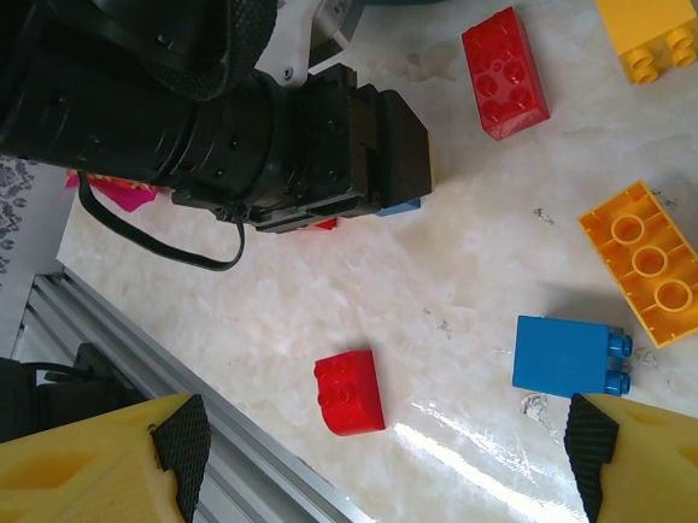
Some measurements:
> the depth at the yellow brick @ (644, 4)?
Maybe 20.2 centimetres.
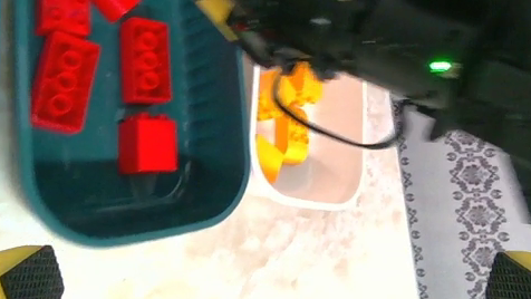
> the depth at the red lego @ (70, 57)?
Maybe 30.1 centimetres.
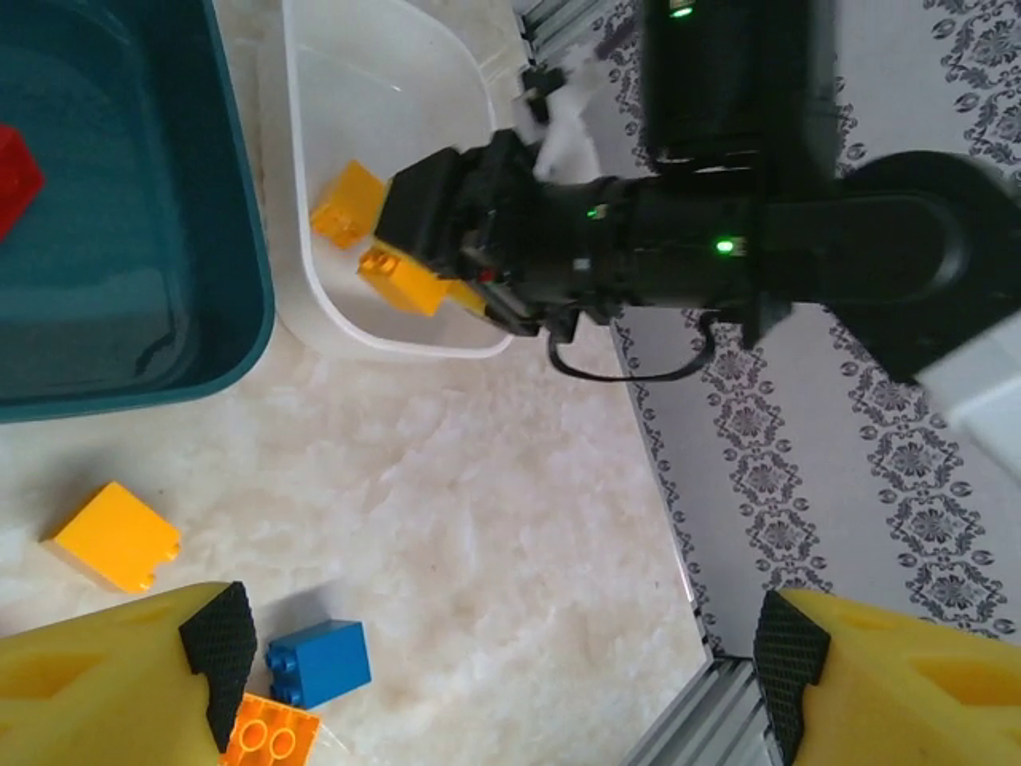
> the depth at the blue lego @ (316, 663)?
Maybe 31.1 centimetres.
